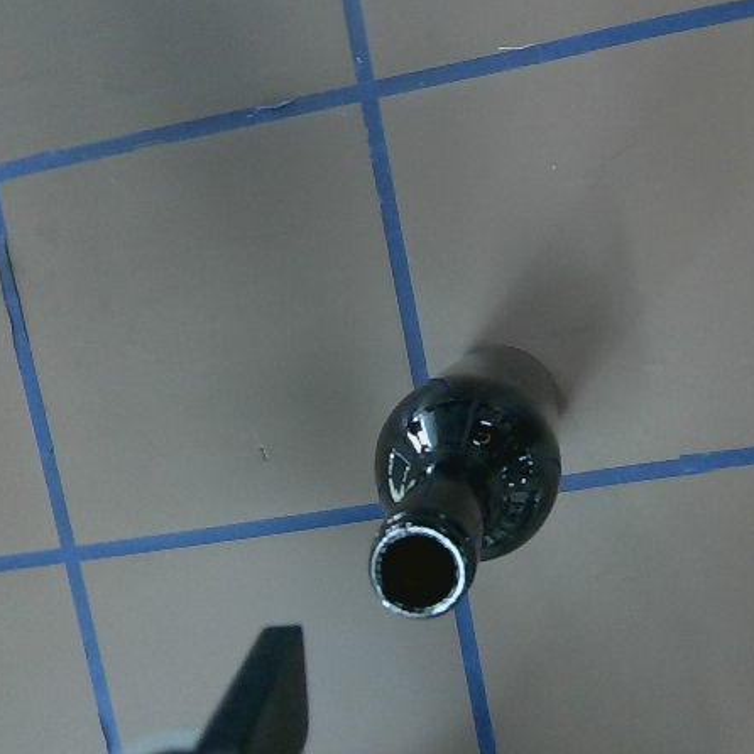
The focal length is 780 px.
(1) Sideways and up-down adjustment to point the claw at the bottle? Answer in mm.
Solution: left by 17 millimetres and up by 11 millimetres
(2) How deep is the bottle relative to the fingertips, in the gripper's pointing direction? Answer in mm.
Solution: 116 millimetres
